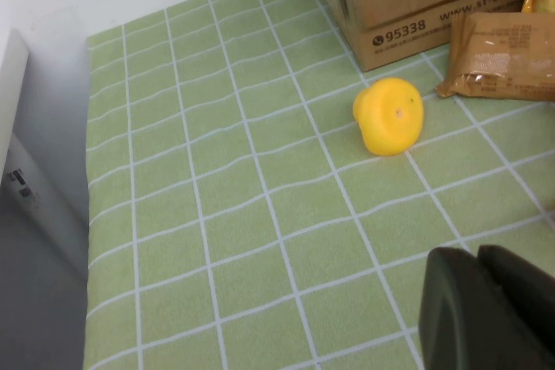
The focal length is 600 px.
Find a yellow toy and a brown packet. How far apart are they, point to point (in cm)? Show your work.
Yellow toy: at (388, 115), depth ≈ 38.3 cm
Brown packet: at (505, 58), depth ≈ 39.1 cm
Gap across the image ≈ 8.6 cm
Depth gap = 39.1 - 38.3 = 0.8 cm
Distance = √(gap across the image² + depth gap²) = √(8.6² + 0.8²) = 8.6 cm
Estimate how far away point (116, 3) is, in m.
0.62
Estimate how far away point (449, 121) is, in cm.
40.5
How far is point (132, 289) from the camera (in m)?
0.38
